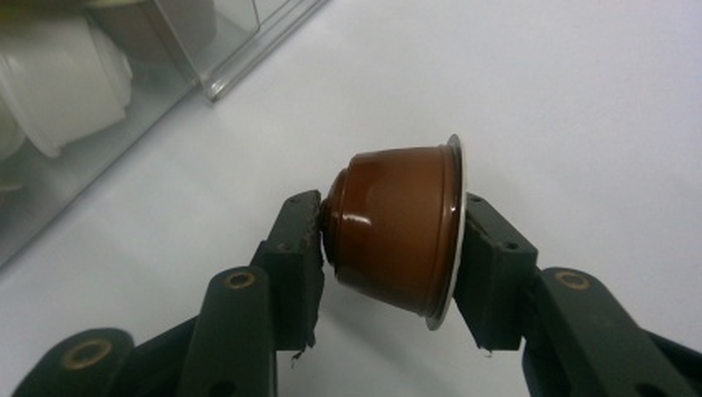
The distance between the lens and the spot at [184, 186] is 0.149 m.
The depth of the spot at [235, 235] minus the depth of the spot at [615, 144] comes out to -0.022 m.
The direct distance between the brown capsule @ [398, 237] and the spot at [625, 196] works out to 0.135 m.
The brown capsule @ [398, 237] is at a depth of 0.083 m.
